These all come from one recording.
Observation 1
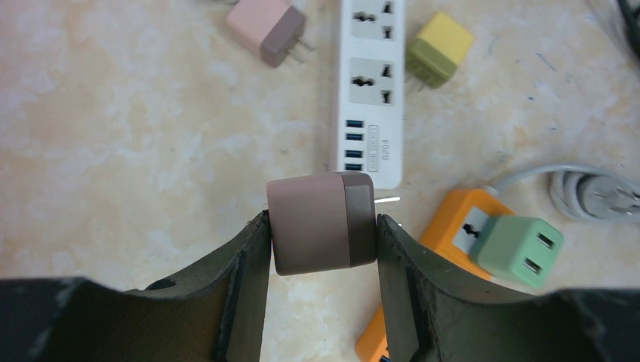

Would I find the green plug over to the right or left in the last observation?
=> right
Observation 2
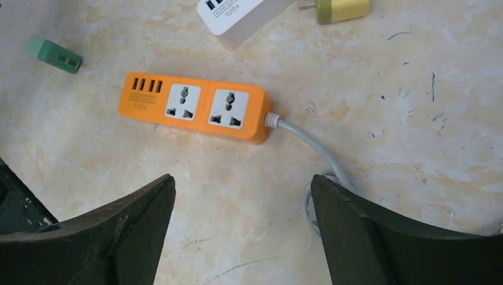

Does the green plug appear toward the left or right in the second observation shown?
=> left
